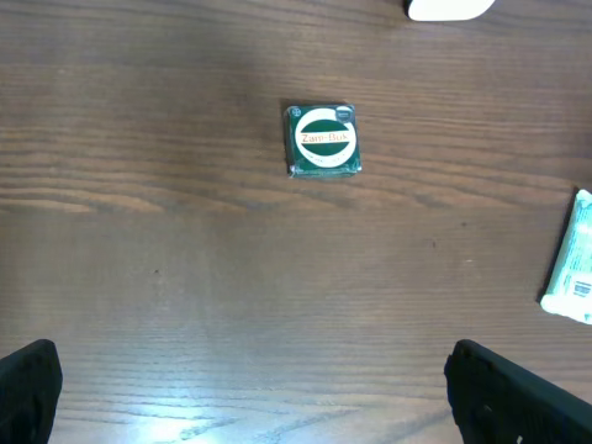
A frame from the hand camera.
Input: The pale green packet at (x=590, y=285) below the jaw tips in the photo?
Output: no
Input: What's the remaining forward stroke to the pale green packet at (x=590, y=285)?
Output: 23.3 cm
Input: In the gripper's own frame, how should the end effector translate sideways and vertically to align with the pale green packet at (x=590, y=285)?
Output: 31.4 cm to the right, 14.0 cm down
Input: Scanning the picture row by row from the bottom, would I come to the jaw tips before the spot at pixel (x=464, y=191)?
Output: yes
